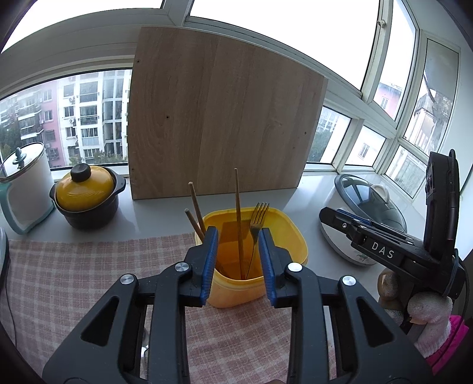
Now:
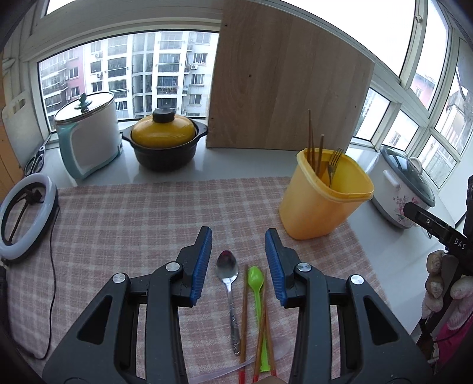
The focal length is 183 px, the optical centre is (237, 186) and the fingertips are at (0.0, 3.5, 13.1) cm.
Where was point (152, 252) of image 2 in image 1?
[77, 315]
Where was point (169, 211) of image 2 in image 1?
[90, 274]
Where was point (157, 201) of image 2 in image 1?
[80, 263]
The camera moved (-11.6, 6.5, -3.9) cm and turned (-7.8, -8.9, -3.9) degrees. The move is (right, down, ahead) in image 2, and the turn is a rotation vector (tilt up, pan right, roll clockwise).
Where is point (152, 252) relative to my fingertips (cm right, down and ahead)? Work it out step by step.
In image 1: (77, 315)
Lens distortion: too large to triangulate
Depth ≈ 25.5 cm
Right of the camera ≈ -13.4 cm
Down from the camera ≈ 10.6 cm
From the fingertips = (right, down, depth) − fingertips = (-13.4, 10.6, 25.5) − (0.0, 3.5, 13.1) = (-13.4, 7.1, 12.4) cm
Between the fingers? no
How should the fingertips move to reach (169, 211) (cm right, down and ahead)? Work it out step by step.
In image 1: (90, 274)
Lens distortion: too large to triangulate
Depth ≈ 31.9 cm
Right of the camera ≈ -12.5 cm
Down from the camera ≈ 4.6 cm
From the fingertips = (right, down, depth) − fingertips = (-12.5, 4.6, 31.9) − (0.0, 3.5, 13.1) = (-12.5, 1.1, 18.8) cm
Between the fingers? no
